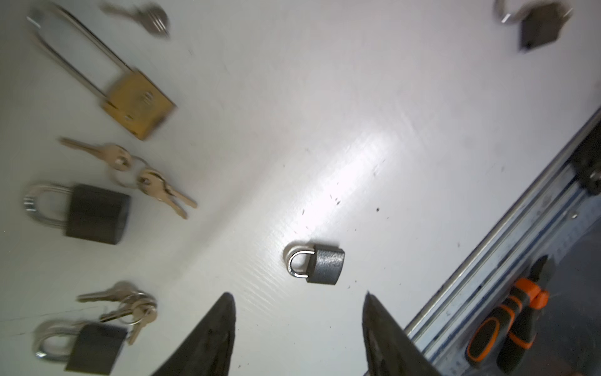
Looking at the image, is the small key at (x=111, y=153) situated on the gripper's left or right?
Left.
Looking at the image, is the dark padlock at (x=99, y=208) situated on the gripper's left or right?
Left.
Looking at the image, is the brass padlock at (x=134, y=102) situated on the gripper's left or right?
Left.
in my own camera frame should I move up or down so I'm pointing straight at the brass padlock at (x=134, y=102)
Up.
